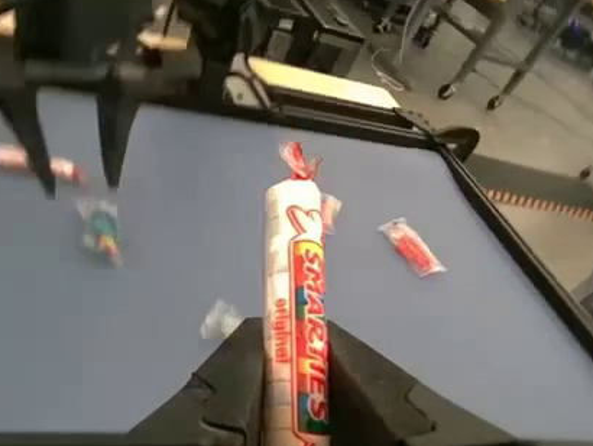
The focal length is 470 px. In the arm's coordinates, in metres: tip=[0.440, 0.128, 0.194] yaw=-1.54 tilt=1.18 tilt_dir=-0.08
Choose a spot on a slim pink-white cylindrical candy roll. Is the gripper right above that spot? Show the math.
Slim pink-white cylindrical candy roll: pixel (297, 304)
Going straight down, the gripper lands at: (293, 334)
Offset right in the image ≈ -0.007 m
Offset up in the image ≈ -0.009 m (measured in the arm's xy plane; from this camera angle, the point appears above the landing spot)
Image right, in the arm's axes = (cos(yaw), sin(yaw)) = (cos(-1.54), sin(-1.54)) = (0.031, -1.000)
Image up, in the arm's axes = (-sin(yaw), cos(yaw)) = (1.000, 0.031)
Move = offset right × image right + offset up × image up = -0.007 × (0.031, -1.000) + (-0.009) × (1.000, 0.031) = (-0.009, 0.007) m
Target = tip + move = (0.440, 0.128) + (-0.009, 0.007) = (0.431, 0.135) m
Distance to move = √((-0.009)² + 0.007²) = 0.011 m
Lined up (within 0.02 m)? 0.011 < 0.02, so yes
